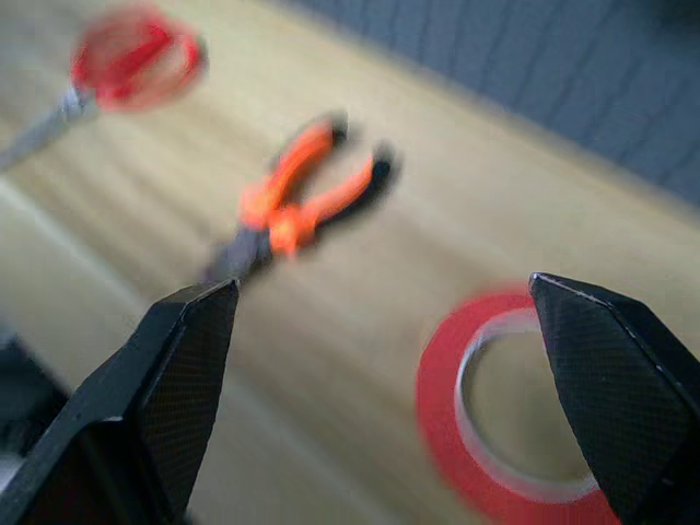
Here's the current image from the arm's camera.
**Question:** In this picture, how far from the camera is pixel column 653, row 419? I need it in millimeters. No need to be exact. Return JSON.
**Answer:** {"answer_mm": 63}

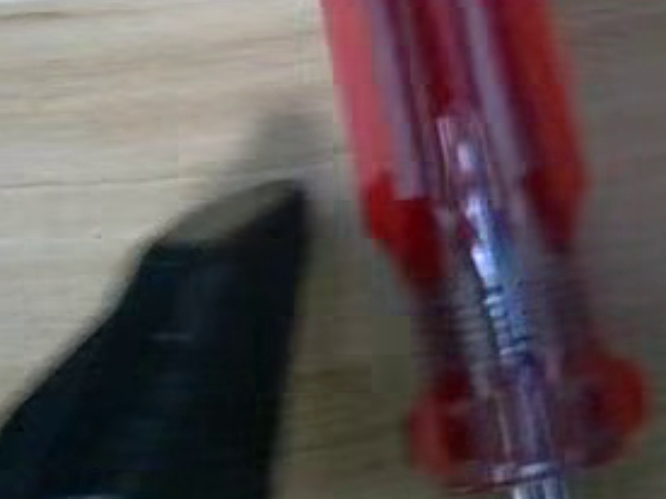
**Question:** In this picture, how far from the camera is pixel column 628, row 10? I need it in millimeters. No need to be exact. Return JSON.
**Answer:** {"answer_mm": 108}

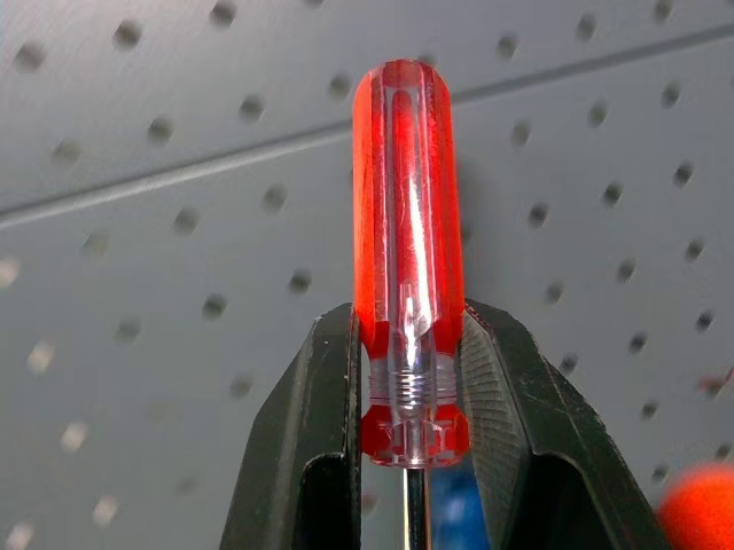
**Question:** In this picture, how far from the camera is pixel column 661, row 480? I need it in millimeters. No need to be exact. Return JSON.
**Answer:** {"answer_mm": 189}

